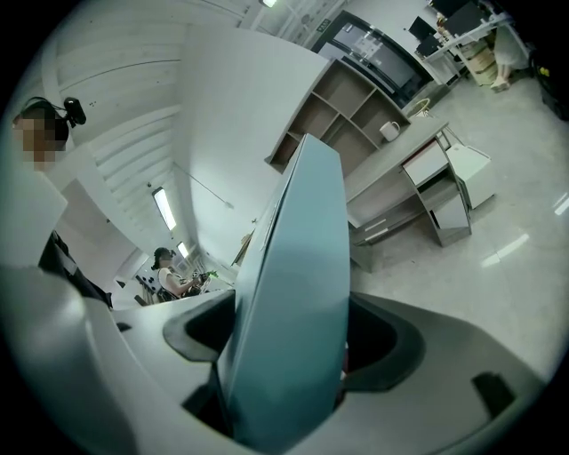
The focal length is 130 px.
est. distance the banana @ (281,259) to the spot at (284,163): Can't see any banana.
the spot at (327,199) vs the spot at (285,141) nearer camera: The spot at (327,199).
box (x, y): (292,275)
